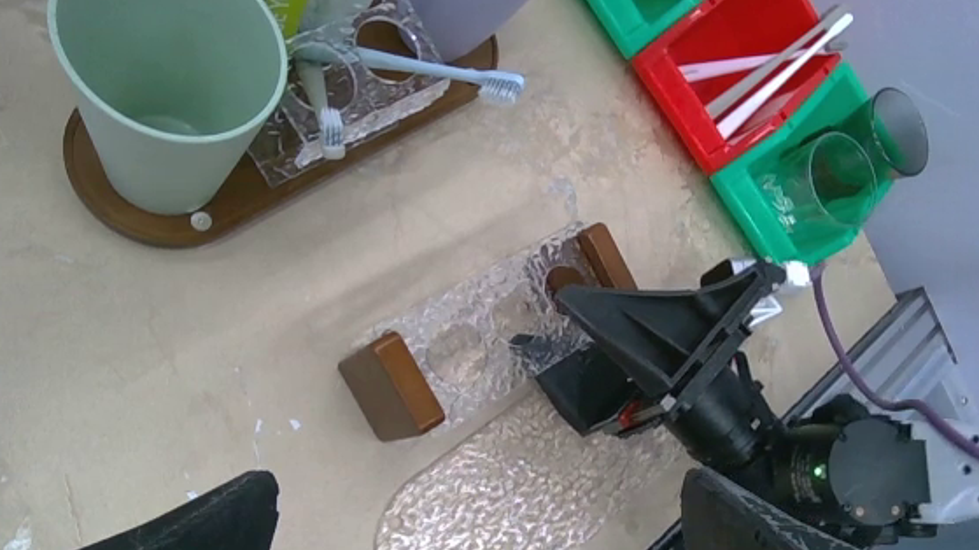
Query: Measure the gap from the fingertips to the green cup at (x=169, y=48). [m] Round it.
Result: 0.31
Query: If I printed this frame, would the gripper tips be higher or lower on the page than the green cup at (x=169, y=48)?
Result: lower
